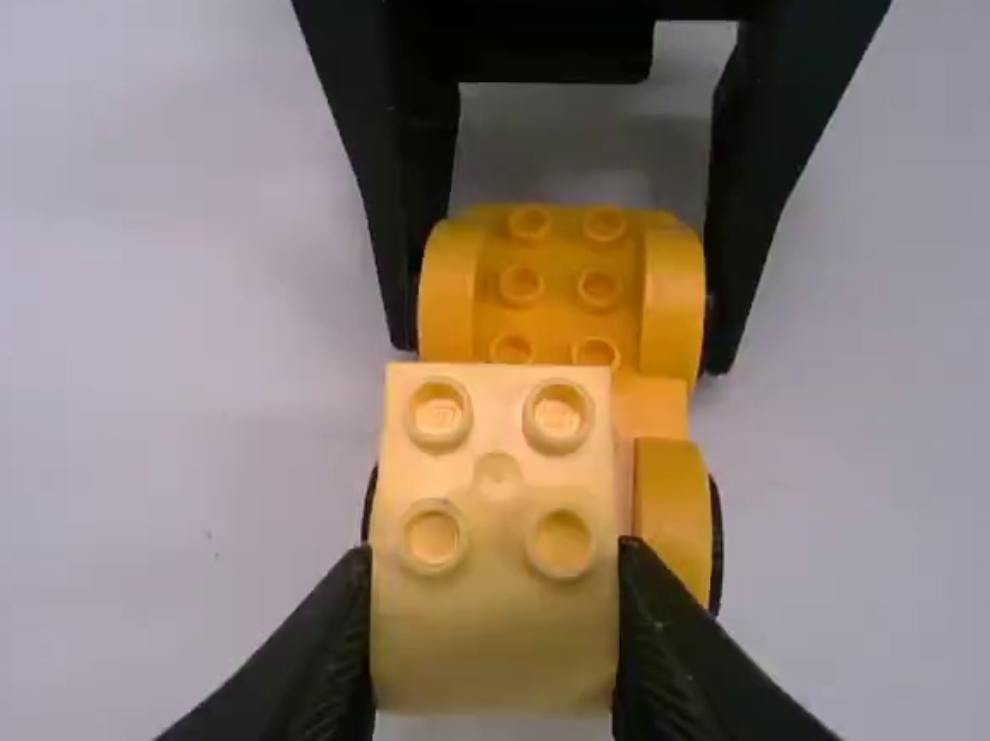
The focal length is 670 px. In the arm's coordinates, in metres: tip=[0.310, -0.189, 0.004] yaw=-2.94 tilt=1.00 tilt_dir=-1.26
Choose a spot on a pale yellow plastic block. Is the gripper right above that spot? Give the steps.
Pale yellow plastic block: at (503, 500)
Going straight down, the gripper lands at: (496, 578)
Offset right in the picture ≈ 0.003 m
Offset up in the picture ≈ 0.009 m
Picture right, in the arm's axes = (cos(yaw), sin(yaw)) = (cos(-2.94), sin(-2.94)) = (-0.980, -0.200)
Picture up, in the arm's axes = (-sin(yaw), cos(yaw)) = (0.200, -0.980)
Move = offset right * picture right + offset up * picture up = 0.003 * (-0.980, -0.200) + 0.009 * (0.200, -0.980) = (-0.001, -0.009) m
Goal = tip + move = (0.310, -0.189) + (-0.001, -0.009) = (0.309, -0.198) m
Distance to move = sqrt((-0.001)^2 + (-0.009)^2) = 0.009 m
Lined up (within 0.02 m)? 0.009 < 0.02, so yes
